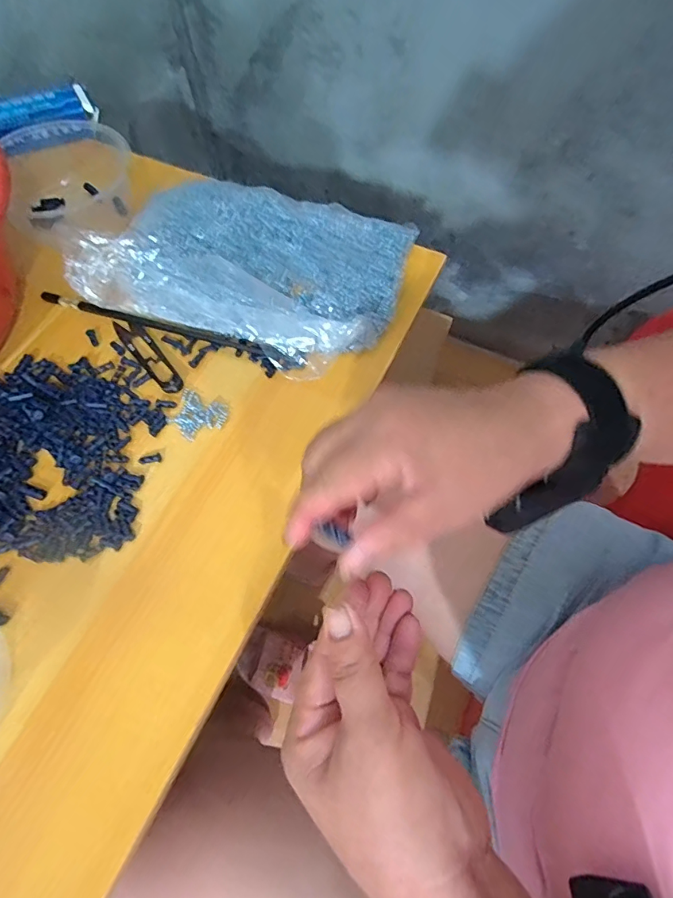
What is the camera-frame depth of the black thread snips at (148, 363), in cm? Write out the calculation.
Edge pixels: (116, 322), (171, 394)
Actual size across the line of sight: about 7.7 cm
Apparent size = sqrt((171 - 116)^2 + (394 - 322)^2) = 91 px
Focal length: about 460 px
Distance = focal length * actual size / apparent size = 460 * 7.7 / 91 = 38.9 cm
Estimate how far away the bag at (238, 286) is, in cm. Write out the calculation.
Edge pixels: (81, 234), (384, 328)
Actual size across the line of sight: about 28.2 cm
Apparent size = sqrt((384 - 81)^2 + (328 - 234)^2) = 317 px
Distance = focal length * actual size / apparent size = 460 * 28.2 / 317 = 40.9 cm
